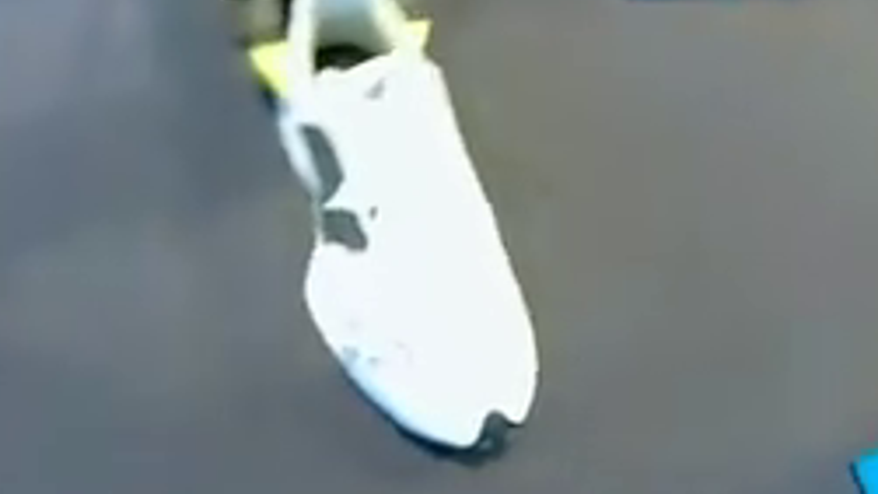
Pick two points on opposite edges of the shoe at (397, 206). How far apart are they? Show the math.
Actual size ≈ 9.6 cm
Endpoints: (315, 237), (476, 178)
Apparent size = √((476 - 315)² + (237 - 178)²) = 171 px
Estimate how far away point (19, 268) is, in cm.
44.1
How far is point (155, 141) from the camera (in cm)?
48.5
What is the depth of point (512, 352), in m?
0.380
